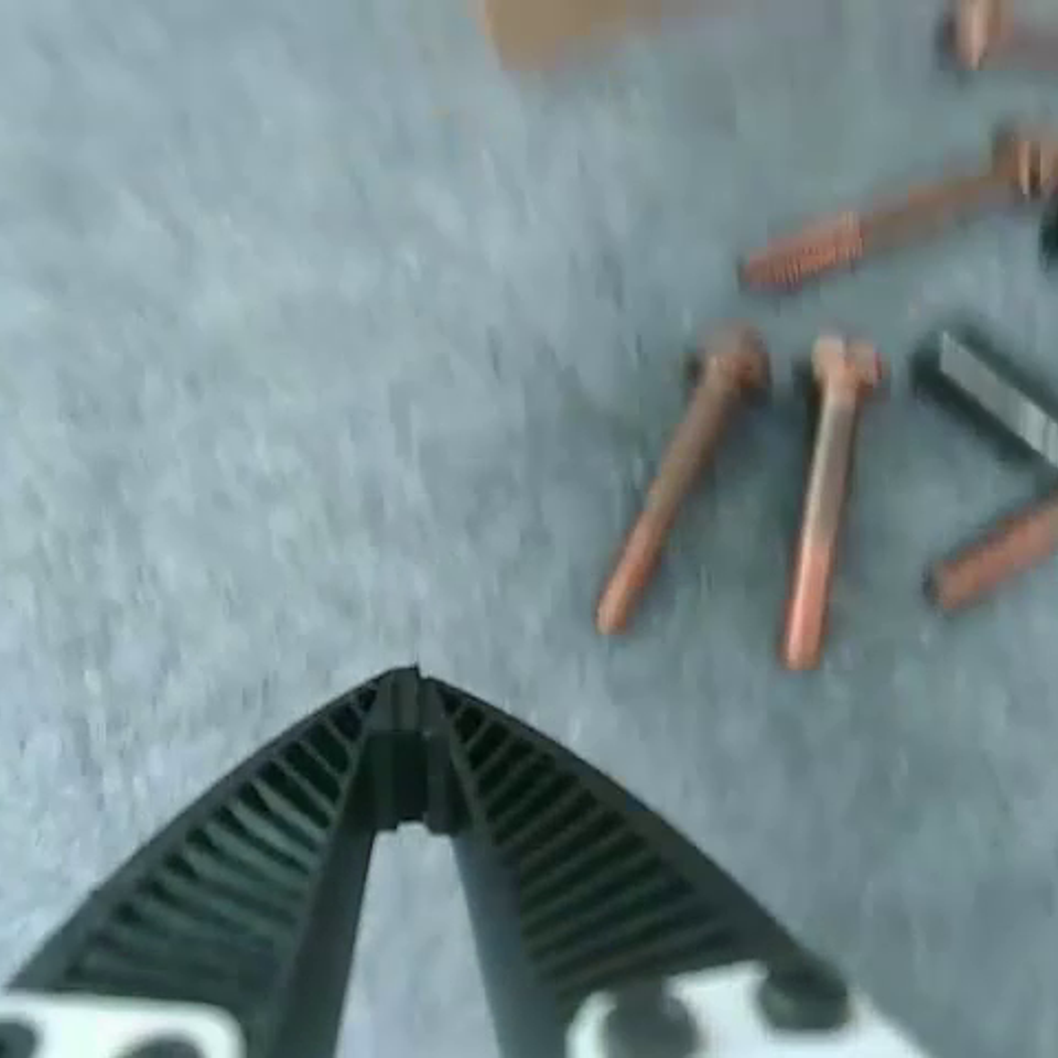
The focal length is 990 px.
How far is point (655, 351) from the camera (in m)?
0.237
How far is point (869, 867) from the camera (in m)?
0.218
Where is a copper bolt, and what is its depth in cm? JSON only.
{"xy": [732, 369], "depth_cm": 22.3}
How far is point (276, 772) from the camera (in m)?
0.110
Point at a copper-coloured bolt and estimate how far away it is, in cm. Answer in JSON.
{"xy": [1030, 166], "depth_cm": 22.3}
